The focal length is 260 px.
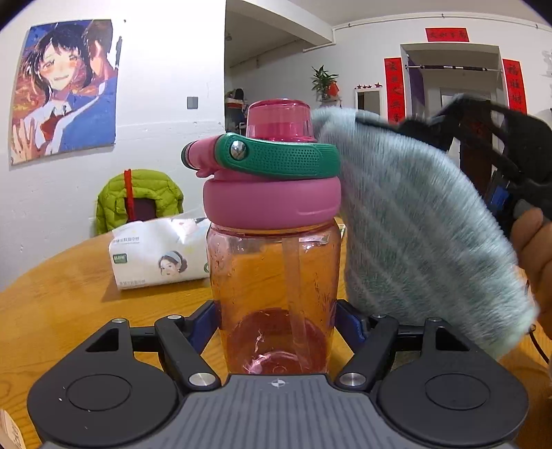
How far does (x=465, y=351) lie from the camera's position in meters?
0.065

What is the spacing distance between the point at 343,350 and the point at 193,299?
0.185m

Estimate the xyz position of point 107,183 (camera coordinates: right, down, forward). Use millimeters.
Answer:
(-1008, -351, 1226)

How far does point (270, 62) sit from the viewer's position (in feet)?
9.938

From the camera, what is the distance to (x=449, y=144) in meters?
0.119

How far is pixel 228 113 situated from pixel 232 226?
13.244 feet

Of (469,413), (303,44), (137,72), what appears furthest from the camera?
(303,44)

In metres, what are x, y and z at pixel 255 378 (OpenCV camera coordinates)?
(-0.006, 0.035, 0.061)

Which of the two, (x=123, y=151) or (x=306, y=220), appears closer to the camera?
(x=306, y=220)

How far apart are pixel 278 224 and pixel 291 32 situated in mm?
3175

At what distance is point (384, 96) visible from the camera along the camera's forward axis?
7.460 ft

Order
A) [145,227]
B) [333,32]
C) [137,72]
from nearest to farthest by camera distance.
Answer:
1. [145,227]
2. [137,72]
3. [333,32]

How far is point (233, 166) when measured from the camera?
9.0cm

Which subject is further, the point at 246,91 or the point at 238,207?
the point at 246,91

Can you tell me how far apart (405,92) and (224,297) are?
2916 millimetres

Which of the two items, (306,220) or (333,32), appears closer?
(306,220)

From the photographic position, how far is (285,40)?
267.5 centimetres

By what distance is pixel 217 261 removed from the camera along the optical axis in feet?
0.365

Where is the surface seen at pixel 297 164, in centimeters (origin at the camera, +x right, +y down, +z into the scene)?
(0.7, -2.9, 9.1)

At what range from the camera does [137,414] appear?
0.042m

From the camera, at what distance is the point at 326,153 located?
96 mm

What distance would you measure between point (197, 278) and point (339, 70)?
310.5cm

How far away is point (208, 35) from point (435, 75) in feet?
9.713
